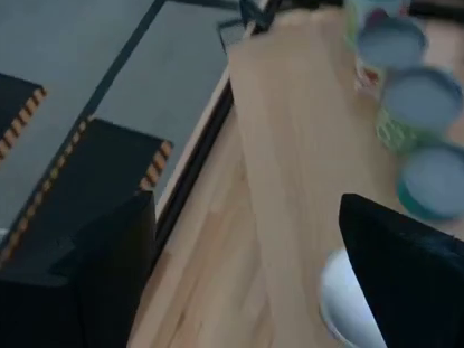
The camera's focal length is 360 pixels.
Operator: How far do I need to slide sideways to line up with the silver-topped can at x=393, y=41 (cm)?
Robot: Right by 14.8 centimeters.
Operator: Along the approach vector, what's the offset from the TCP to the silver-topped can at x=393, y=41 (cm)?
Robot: ~25.5 centimeters.
